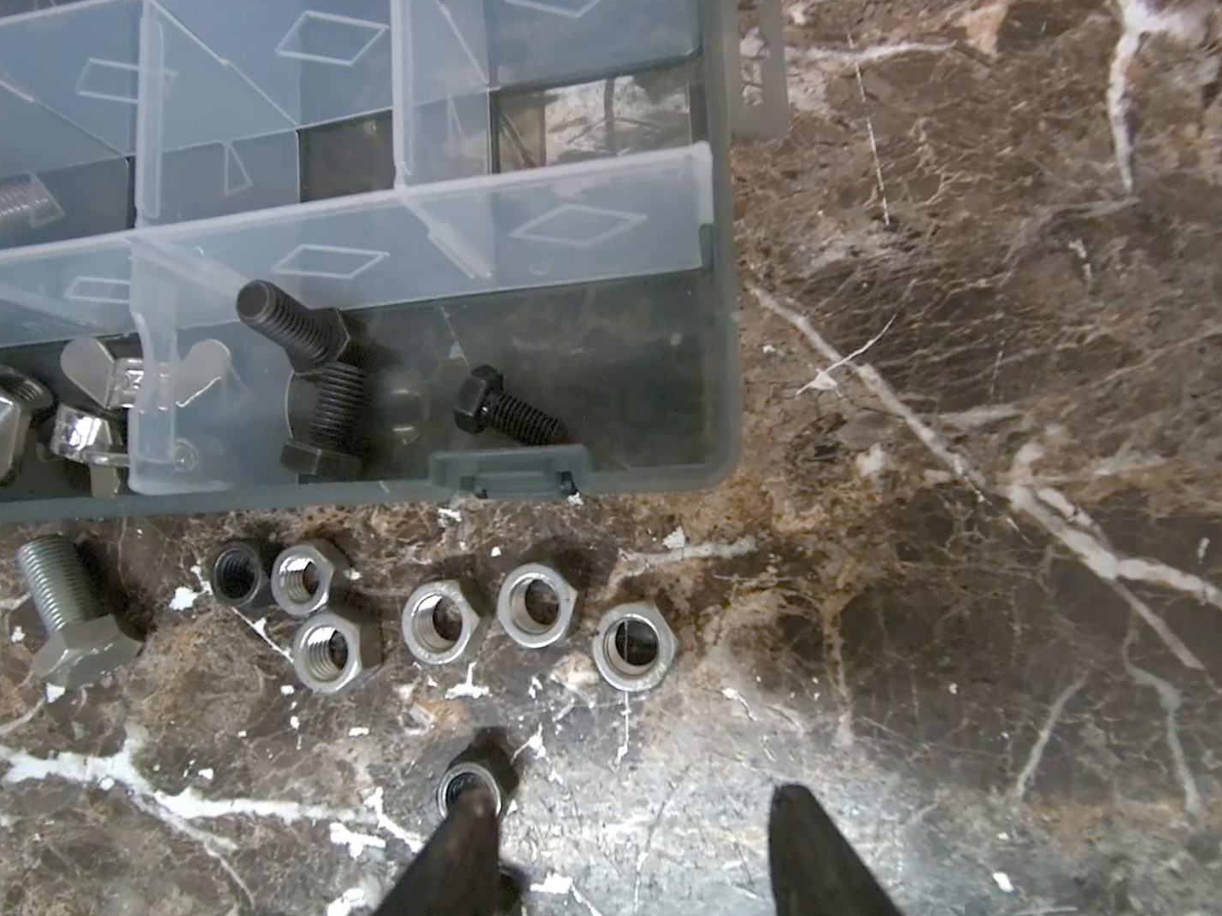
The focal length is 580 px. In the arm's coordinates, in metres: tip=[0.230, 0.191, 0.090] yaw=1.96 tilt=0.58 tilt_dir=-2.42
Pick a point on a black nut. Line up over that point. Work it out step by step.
Black nut: pixel (240, 566)
Where the gripper would land: (686, 692)
Offset right in the image ≈ -0.151 m
Offset up in the image ≈ 0.035 m
Image right, in the arm's axes = (cos(yaw), sin(yaw)) = (cos(1.96), sin(1.96)) = (-0.379, 0.925)
Image up, in the arm's axes = (-sin(yaw), cos(yaw)) = (-0.925, -0.379)
Move = offset right × image right + offset up × image up = -0.151 × (-0.379, 0.925) + 0.035 × (-0.925, -0.379) = (0.025, -0.153) m
Goal = tip + move = (0.230, 0.191) + (0.025, -0.153) = (0.255, 0.038) m
Distance to move = √(0.025² + (-0.153)²) = 0.155 m
Lined up before moving (within 0.02 m)? 0.155 ≥ 0.02, so no
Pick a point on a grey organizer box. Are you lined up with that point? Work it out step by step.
Grey organizer box: pixel (195, 117)
Where the gripper would land: (686, 692)
Offset right in the image ≈ -0.132 m
Offset up in the image ≈ 0.155 m
Image right, in the arm's axes = (cos(yaw), sin(yaw)) = (cos(1.96), sin(1.96)) = (-0.379, 0.925)
Image up, in the arm's axes = (-sin(yaw), cos(yaw)) = (-0.925, -0.379)
Move = offset right × image right + offset up × image up = -0.132 × (-0.379, 0.925) + 0.155 × (-0.925, -0.379) = (-0.093, -0.181) m
Goal = tip + move = (0.230, 0.191) + (-0.093, -0.181) = (0.137, 0.010) m
Distance to move = √((-0.093)² + (-0.181)²) = 0.203 m
Lined up (within 0.02 m)? 0.203 ≥ 0.02, so no
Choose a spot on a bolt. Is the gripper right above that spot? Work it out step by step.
Bolt: pixel (86, 648)
Where the gripper would land: (686, 692)
Offset right in the image ≈ -0.195 m
Offset up in the image ≈ 0.011 m
Image right, in the arm's axes = (cos(yaw), sin(yaw)) = (cos(1.96), sin(1.96)) = (-0.379, 0.925)
Image up, in the arm's axes = (-sin(yaw), cos(yaw)) = (-0.925, -0.379)
Move = offset right × image right + offset up × image up = -0.195 × (-0.379, 0.925) + 0.011 × (-0.925, -0.379) = (0.064, -0.185) m
Goal = tip + move = (0.230, 0.191) + (0.064, -0.185) = (0.294, 0.006) m
Distance to move = √(0.064² + (-0.185)²) = 0.196 m
Lined up (within 0.02 m)? 0.196 ≥ 0.02, so no
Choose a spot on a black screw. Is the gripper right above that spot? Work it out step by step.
Black screw: pixel (303, 331)
Where the gripper would land: (686, 692)
Offset right in the image ≈ -0.113 m
Offset up in the image ≈ 0.102 m
Image right, in the arm's axes = (cos(yaw), sin(yaw)) = (cos(1.96), sin(1.96)) = (-0.379, 0.925)
Image up, in the arm's axes = (-sin(yaw), cos(yaw)) = (-0.925, -0.379)
Move = offset right × image right + offset up × image up = -0.113 × (-0.379, 0.925) + 0.102 × (-0.925, -0.379) = (-0.052, -0.143) m
Goal = tip + move = (0.230, 0.191) + (-0.052, -0.143) = (0.178, 0.048) m
Distance to move = √((-0.052)² + (-0.143)²) = 0.152 m
Lined up (within 0.02 m)? 0.152 ≥ 0.02, so no
